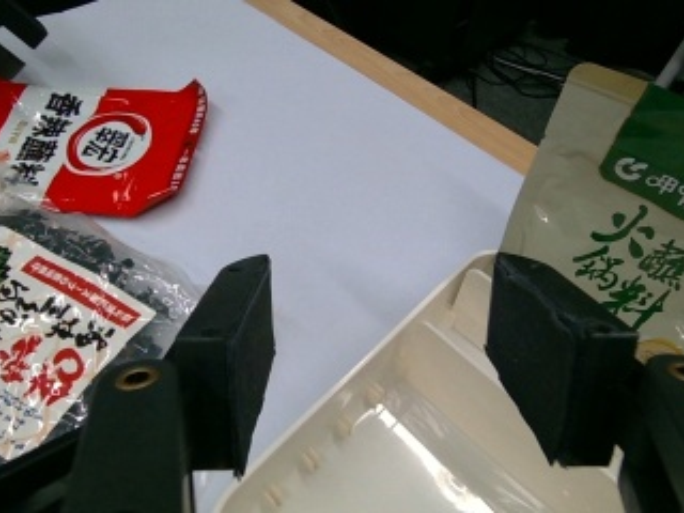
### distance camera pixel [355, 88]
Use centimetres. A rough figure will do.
47 cm.

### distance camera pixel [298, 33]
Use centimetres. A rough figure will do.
55 cm.

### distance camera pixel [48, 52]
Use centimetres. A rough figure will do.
47 cm.

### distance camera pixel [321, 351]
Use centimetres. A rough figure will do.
29 cm.

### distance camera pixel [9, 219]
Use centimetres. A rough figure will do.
30 cm.

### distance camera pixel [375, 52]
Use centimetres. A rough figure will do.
56 cm.

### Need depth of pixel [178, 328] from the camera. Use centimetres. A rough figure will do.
28 cm.

